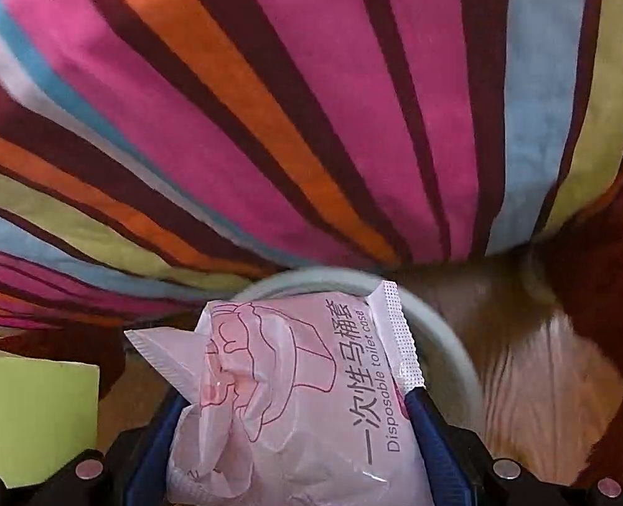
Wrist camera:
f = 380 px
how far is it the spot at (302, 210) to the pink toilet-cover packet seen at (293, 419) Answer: about 10.5 cm
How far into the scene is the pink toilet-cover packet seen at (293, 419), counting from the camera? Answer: about 8.7 cm
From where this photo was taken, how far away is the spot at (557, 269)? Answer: about 26.8 cm
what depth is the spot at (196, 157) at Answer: about 13.0 cm
